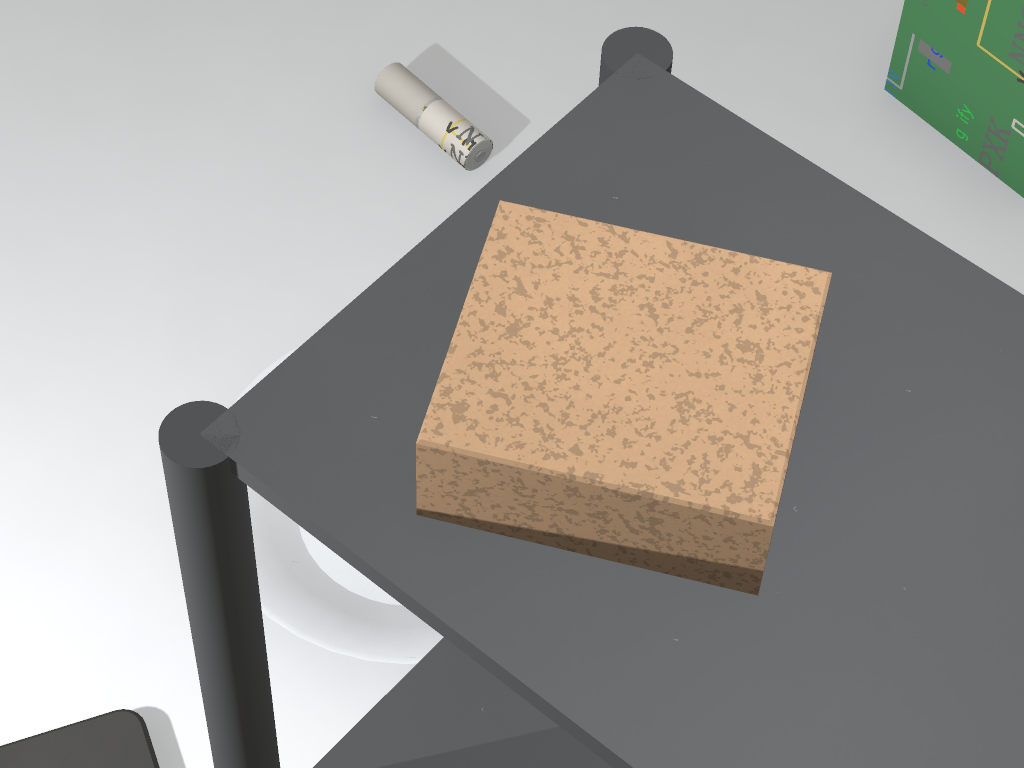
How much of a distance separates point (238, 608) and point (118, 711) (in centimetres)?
37.2

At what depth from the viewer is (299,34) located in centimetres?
114.5

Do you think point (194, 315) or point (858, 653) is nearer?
point (858, 653)

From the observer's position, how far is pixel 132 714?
0.913 meters

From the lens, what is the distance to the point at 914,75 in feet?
3.638

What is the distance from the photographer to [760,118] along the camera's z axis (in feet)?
3.677

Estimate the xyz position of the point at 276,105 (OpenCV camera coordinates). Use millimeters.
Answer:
(-113, -133, 1117)

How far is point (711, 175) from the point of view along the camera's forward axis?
0.562 meters

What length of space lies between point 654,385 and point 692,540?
1.32 inches

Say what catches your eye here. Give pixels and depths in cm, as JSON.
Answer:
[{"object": "box", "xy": [622, 396], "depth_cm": 48.7}]

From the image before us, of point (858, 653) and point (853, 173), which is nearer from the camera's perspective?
point (858, 653)

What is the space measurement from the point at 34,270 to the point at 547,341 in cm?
60.4

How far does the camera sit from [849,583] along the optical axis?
496 millimetres

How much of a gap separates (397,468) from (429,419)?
0.031 m

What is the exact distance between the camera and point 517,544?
0.499 metres

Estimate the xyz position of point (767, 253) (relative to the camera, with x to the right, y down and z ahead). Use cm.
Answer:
(6.0, -3.1, 54.8)

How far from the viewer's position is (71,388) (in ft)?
3.338

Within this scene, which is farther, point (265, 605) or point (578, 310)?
point (265, 605)
